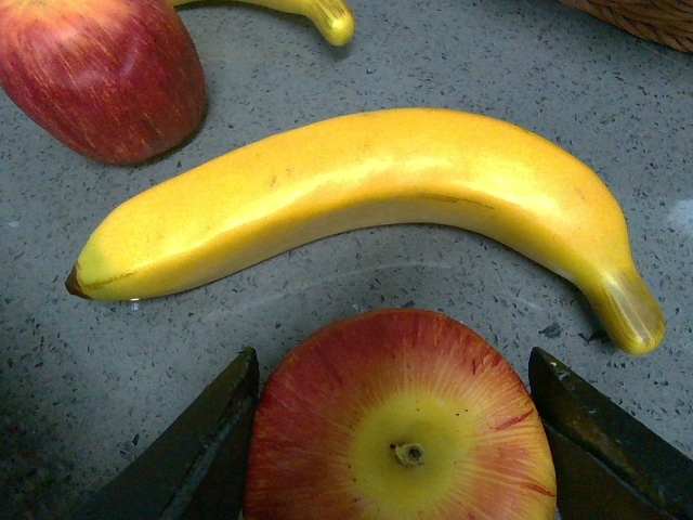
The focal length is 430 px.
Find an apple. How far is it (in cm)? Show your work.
Pixel: (393, 416)
Edges: (256, 414), (537, 414)
Size in the image = 537 - 256 = 281 px
Real size ≈ 5.4 cm
Depth = focal length · real size / size in the image = 430 · 5.4 / 281 = 8.3 cm
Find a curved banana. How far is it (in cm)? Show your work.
Pixel: (480, 173)
Edges: (145, 191), (628, 240)
Size in the image = √((628 - 145)² + (240 - 191)²) = 485 px
Real size ≈ 15.6 cm
Depth = focal length · real size / size in the image = 430 · 15.6 / 485 = 13.8 cm
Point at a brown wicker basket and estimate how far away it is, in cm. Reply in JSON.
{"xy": [657, 21], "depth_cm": 19.6}
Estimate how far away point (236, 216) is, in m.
0.14
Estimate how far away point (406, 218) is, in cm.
15.6
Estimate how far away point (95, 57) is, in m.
0.14
